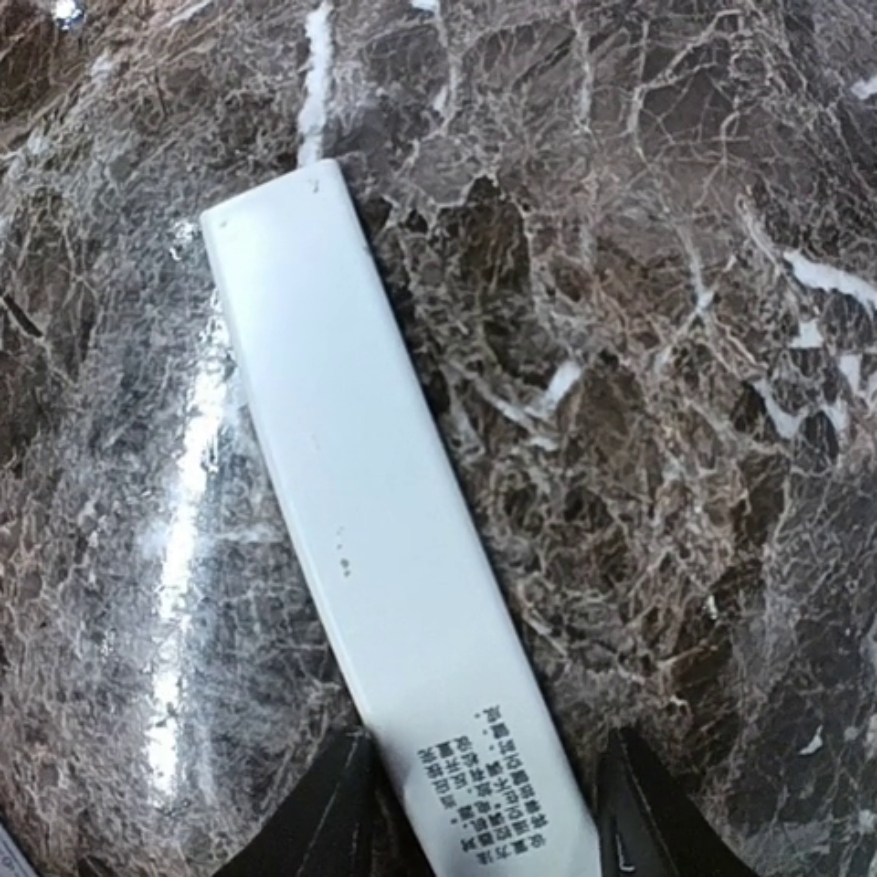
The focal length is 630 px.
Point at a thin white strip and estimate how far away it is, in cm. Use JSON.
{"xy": [368, 532], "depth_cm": 9.7}
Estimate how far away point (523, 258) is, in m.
0.108
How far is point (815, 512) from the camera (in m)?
0.102
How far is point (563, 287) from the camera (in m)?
0.107
